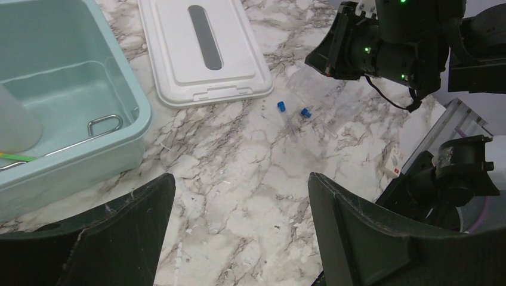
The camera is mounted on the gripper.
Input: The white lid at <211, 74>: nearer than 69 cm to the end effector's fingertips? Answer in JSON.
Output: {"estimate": true}
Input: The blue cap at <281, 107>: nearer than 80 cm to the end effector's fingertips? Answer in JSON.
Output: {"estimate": true}
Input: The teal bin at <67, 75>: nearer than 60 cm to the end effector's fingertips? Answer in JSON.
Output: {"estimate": true}
